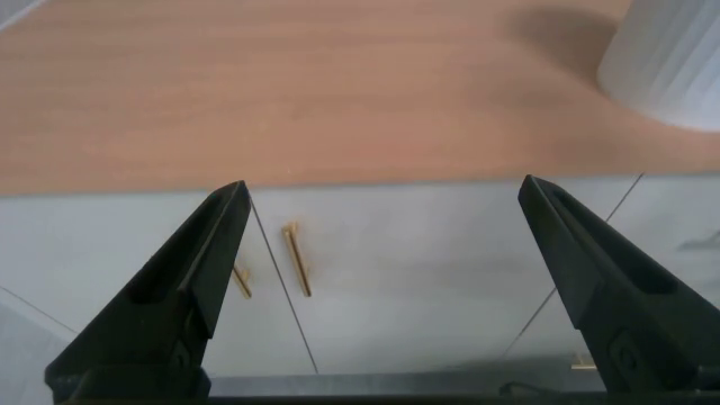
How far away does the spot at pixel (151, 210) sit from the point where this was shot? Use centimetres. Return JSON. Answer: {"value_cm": 37.0}
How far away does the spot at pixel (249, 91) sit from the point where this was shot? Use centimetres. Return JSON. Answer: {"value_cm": 42.8}
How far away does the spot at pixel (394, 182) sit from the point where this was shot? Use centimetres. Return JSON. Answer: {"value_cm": 34.0}
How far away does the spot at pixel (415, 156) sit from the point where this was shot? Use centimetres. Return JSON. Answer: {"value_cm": 35.0}
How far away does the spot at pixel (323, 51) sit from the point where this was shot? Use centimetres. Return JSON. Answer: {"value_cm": 48.9}
